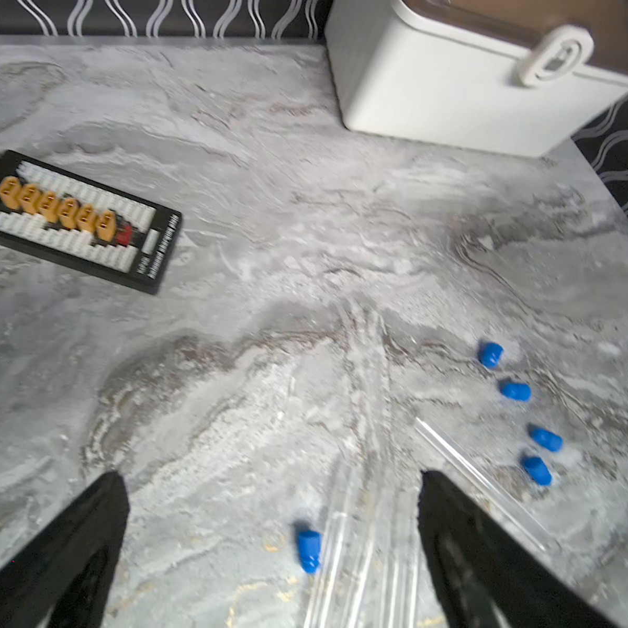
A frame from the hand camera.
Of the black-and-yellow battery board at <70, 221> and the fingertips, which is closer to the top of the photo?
the black-and-yellow battery board at <70, 221>
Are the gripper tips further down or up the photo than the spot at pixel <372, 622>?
up
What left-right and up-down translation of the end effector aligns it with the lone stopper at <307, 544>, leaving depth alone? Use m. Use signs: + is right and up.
0.022, -0.162
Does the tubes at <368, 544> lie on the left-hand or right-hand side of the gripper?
right
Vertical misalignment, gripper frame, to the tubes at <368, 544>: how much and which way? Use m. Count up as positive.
-0.183
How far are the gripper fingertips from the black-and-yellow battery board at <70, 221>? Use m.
0.252
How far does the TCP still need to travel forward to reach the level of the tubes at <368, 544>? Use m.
0.093
